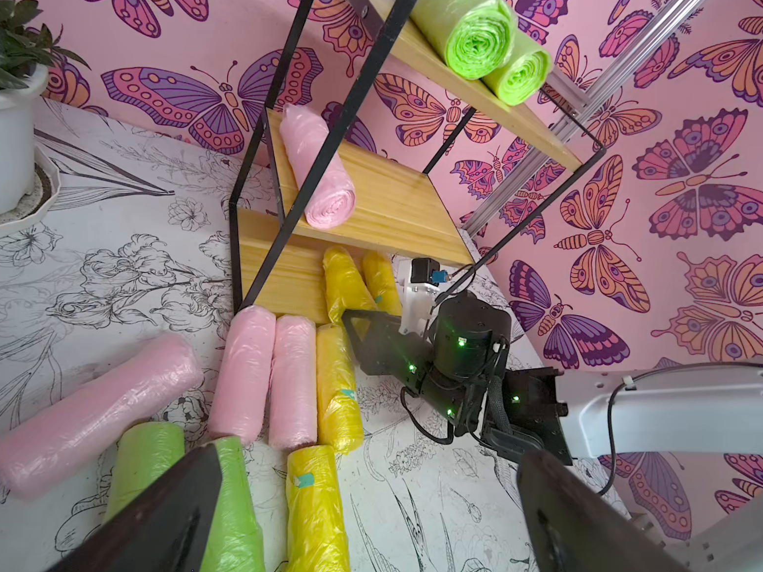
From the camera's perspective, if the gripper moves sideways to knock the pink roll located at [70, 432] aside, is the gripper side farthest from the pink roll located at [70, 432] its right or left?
right

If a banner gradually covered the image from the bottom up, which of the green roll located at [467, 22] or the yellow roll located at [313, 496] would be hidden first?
the yellow roll

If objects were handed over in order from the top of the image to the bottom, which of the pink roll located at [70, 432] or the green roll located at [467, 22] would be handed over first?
the green roll

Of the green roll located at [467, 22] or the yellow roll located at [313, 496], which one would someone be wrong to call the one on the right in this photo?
the yellow roll

